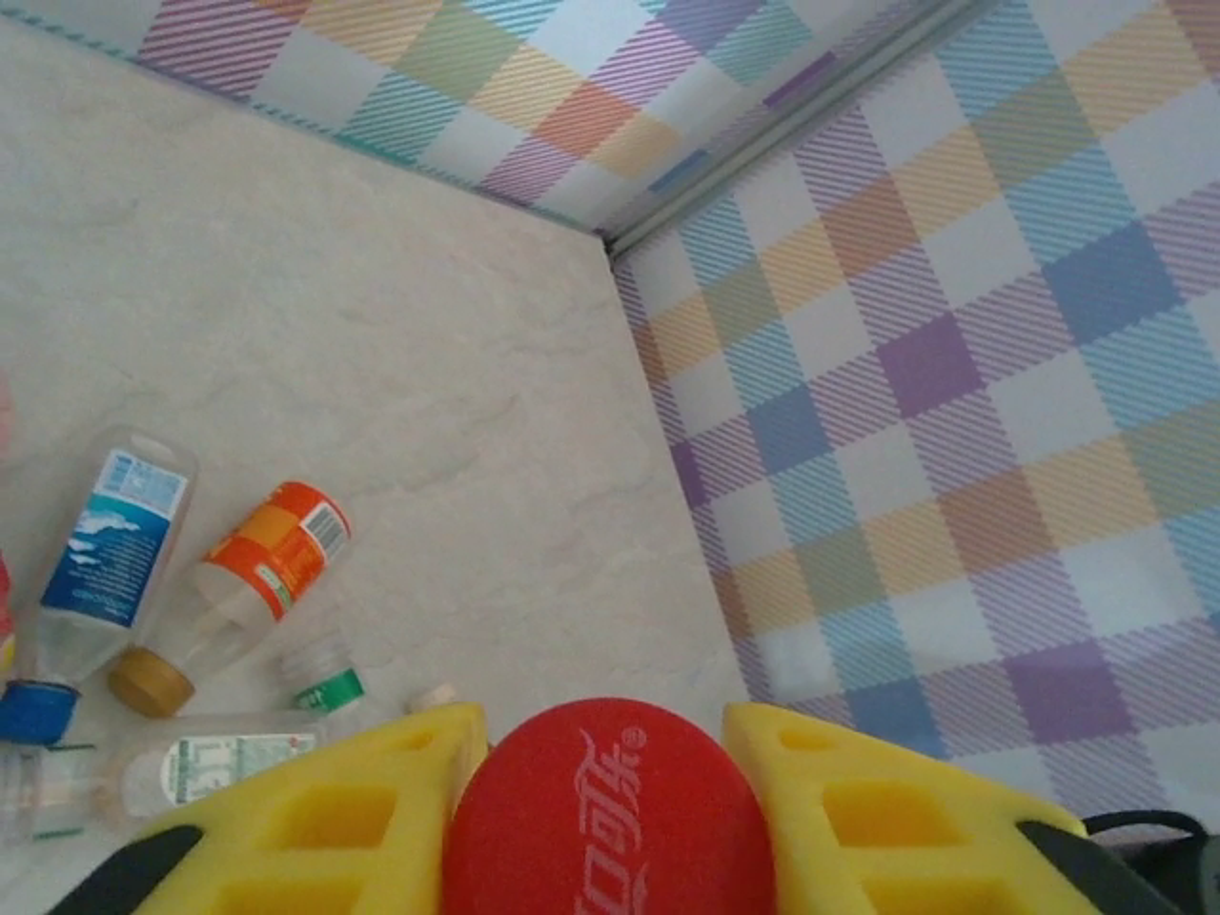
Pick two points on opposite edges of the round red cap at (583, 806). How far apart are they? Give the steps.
True size ~ 2.6 cm
Endpoints: (460, 806), (757, 806)
Size in pixels = 757 - 460 = 297 px
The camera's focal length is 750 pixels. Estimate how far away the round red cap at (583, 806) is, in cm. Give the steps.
Depth = focal length * true size / size in pixels = 750 * 2.6 / 297 = 6.6 cm
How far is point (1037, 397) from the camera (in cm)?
73.4
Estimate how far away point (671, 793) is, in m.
0.068
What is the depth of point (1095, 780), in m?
0.703
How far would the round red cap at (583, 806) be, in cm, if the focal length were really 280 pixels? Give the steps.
Depth = focal length * true size / size in pixels = 280 * 2.6 / 297 = 2.5 cm
